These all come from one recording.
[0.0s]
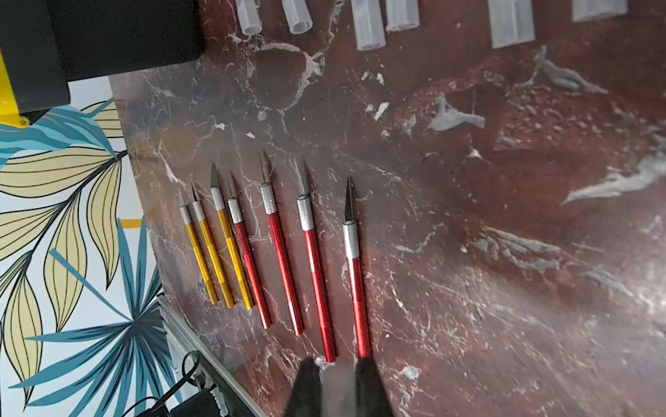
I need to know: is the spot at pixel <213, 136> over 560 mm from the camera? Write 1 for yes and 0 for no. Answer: 0
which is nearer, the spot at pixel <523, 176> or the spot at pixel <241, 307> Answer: the spot at pixel <523, 176>
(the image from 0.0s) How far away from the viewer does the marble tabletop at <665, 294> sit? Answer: approx. 123 mm
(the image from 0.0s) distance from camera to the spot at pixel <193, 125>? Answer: approx. 386 mm
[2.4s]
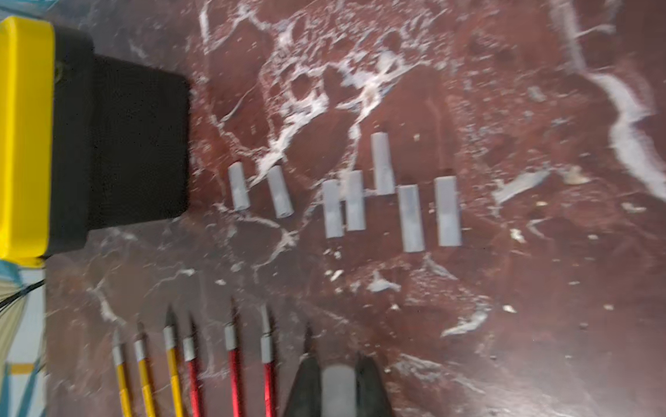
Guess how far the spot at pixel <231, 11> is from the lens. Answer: approx. 365 mm
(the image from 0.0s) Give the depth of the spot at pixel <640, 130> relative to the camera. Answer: approx. 112 mm
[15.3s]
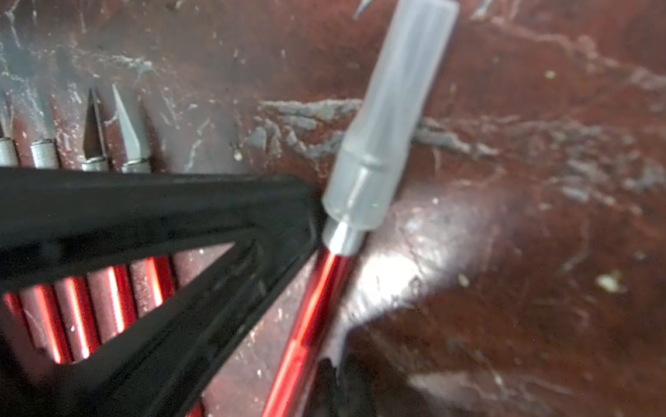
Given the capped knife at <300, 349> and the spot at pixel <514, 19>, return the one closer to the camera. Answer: the spot at pixel <514, 19>
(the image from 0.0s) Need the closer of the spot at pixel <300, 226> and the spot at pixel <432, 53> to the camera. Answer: the spot at pixel <432, 53>
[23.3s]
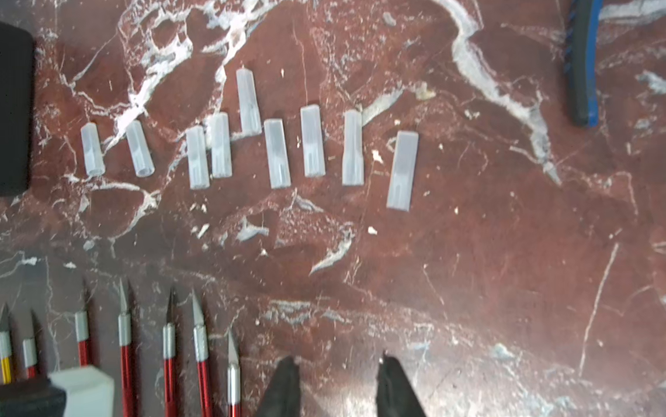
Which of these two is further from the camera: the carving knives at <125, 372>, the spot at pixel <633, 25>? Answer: the carving knives at <125, 372>
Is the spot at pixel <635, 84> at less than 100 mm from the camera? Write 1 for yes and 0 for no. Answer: 0
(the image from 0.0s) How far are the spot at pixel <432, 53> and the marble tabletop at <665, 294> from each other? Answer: approx. 107 mm
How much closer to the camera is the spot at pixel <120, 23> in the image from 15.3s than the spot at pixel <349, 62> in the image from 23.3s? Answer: 115 mm
